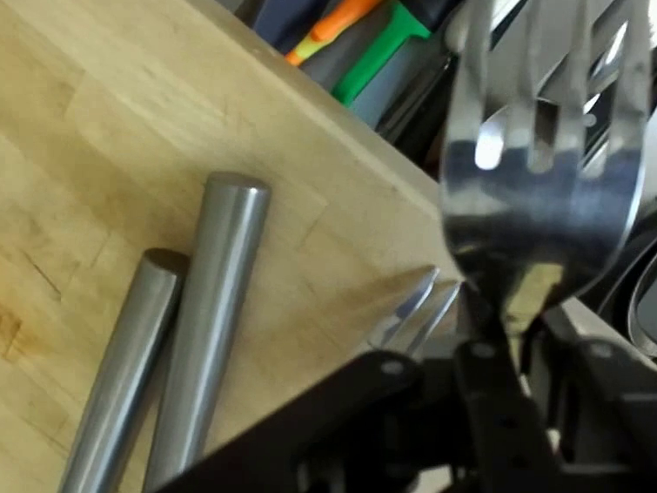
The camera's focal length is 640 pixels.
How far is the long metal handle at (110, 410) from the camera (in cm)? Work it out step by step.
Physical size ≈ 1.9 cm
Opposite edges: (87, 403), (135, 418)
Size in pixels = √((135 − 87)² + (418 − 403)²) = 50 px
Depth = focal length × physical size ÷ size in pixels = 640 × 1.9 ÷ 50 = 24.3 cm
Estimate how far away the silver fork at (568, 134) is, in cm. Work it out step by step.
Physical size ≈ 3.8 cm
Opposite edges: (447, 121), (642, 143)
Size in pixels = √((642 − 447)² + (143 − 121)²) = 196 px
Depth = focal length × physical size ÷ size in pixels = 640 × 3.8 ÷ 196 = 12.4 cm
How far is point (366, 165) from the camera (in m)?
0.215
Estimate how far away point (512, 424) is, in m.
0.097
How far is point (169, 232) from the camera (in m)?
0.247
